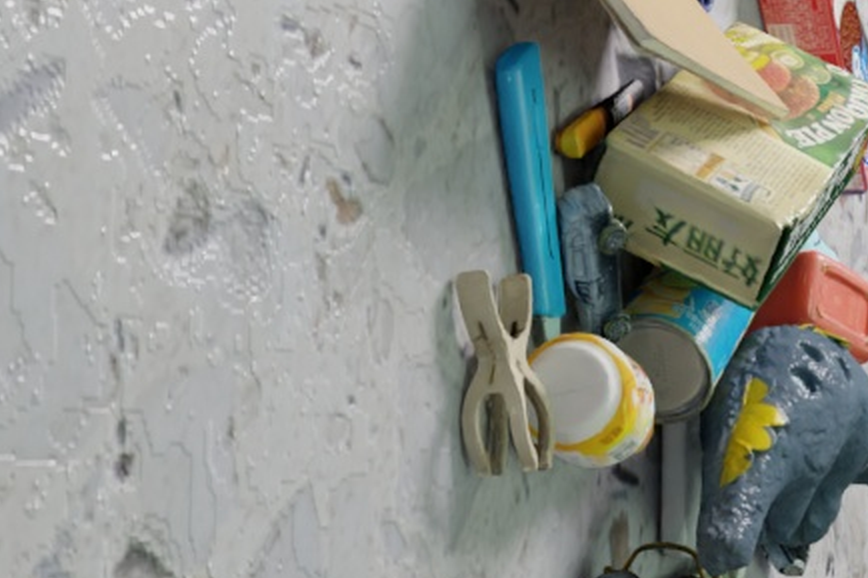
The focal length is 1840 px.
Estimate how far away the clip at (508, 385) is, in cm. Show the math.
Edge pixels: (477, 270), (498, 474)
Real size across the line of sight ≈ 9.9 cm
Apparent size = √((498 - 477)² + (474 - 270)²) = 205 px
Distance from the camera = focal length × real size / apparent size = 1840 × 9.9 / 205 = 88.9 cm
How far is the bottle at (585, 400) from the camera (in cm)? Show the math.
Edge pixels: (592, 334), (592, 467)
Real size across the line of sight ≈ 6.9 cm
Apparent size = 467 - 334 = 133 px
Distance from the camera = focal length × real size / apparent size = 1840 × 6.9 / 133 = 95.5 cm
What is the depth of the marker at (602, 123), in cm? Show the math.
Edge pixels: (557, 154), (650, 80)
Real size across the line of sight ≈ 6.6 cm
Apparent size = √((650 - 557)² + (154 - 80)²) = 119 px
Distance from the camera = focal length × real size / apparent size = 1840 × 6.6 / 119 = 102.1 cm
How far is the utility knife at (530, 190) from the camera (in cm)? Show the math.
Edge pixels: (514, 43), (543, 339)
Real size across the line of sight ≈ 15.2 cm
Apparent size = √((543 - 514)² + (339 - 43)²) = 297 px
Distance from the camera = focal length × real size / apparent size = 1840 × 15.2 / 297 = 94.2 cm
